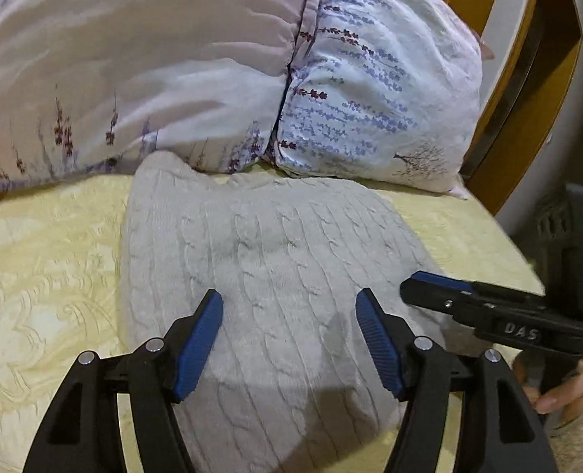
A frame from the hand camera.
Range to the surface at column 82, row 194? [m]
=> 0.183 m
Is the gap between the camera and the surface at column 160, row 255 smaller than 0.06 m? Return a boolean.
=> False
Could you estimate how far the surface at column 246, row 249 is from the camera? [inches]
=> 6.1 in
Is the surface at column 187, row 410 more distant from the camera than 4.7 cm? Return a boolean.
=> True
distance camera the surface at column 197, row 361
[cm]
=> 8.3 cm
